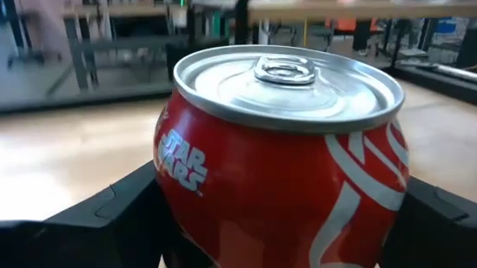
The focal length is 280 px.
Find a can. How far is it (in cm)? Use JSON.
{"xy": [282, 147], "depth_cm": 5.9}
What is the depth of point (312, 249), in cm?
6.1
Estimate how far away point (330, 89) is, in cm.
7.8
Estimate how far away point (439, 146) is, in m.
0.33
